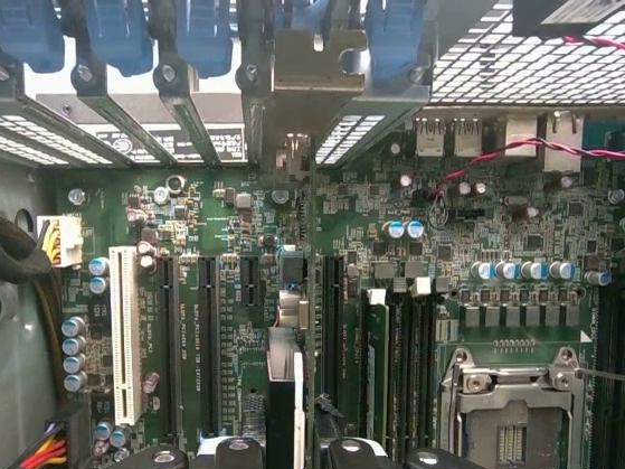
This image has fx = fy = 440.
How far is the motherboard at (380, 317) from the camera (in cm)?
22.5
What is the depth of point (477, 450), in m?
0.227
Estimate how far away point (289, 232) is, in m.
0.220
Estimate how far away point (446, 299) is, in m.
0.223
